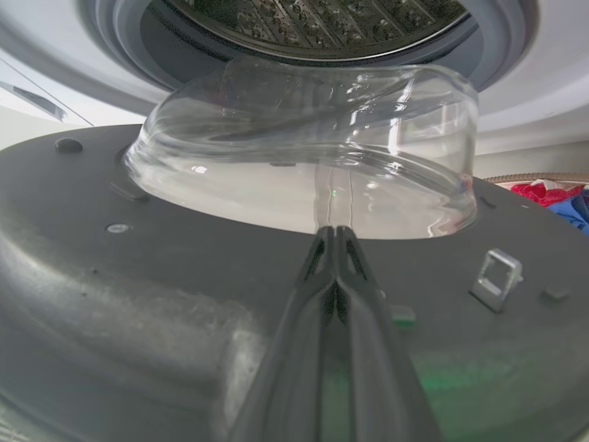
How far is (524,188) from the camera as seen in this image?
1.284ft

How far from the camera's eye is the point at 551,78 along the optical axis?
0.761 feet

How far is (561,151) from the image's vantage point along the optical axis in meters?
0.423

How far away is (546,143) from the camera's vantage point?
0.408 meters

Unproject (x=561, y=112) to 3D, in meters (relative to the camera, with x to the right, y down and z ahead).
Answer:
(0.273, -0.113, 0.274)

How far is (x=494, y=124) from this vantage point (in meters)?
0.342

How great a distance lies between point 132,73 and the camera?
285mm

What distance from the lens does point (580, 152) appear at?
16.19 inches

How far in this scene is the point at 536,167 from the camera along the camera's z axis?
0.450 metres

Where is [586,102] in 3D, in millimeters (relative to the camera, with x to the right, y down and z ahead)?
(274, -112, 246)

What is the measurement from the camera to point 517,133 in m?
0.359

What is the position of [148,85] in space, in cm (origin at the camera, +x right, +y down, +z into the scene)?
(-14.3, -13.4, 31.1)
